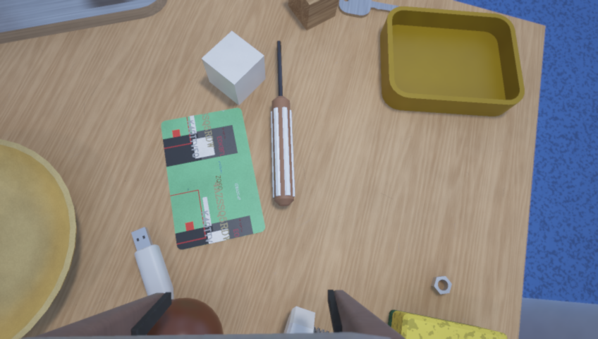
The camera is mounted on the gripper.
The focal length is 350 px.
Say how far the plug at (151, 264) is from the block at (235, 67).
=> Somewhere around 5.0in.
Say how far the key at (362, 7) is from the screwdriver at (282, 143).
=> Somewhere around 5.1in.
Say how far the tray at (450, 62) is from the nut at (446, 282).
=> Somewhere around 6.1in.
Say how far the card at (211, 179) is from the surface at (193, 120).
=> Somewhere around 1.7in.
